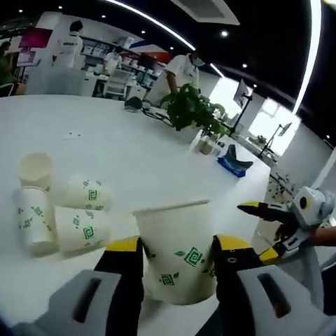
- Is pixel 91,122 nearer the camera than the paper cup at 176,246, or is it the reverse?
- The paper cup at 176,246.
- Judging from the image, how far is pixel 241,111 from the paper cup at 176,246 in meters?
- 2.350 meters.
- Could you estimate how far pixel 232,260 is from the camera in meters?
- 0.065 meters.
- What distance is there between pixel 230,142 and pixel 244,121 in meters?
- 4.262 meters.
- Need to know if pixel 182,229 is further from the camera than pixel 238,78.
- No.
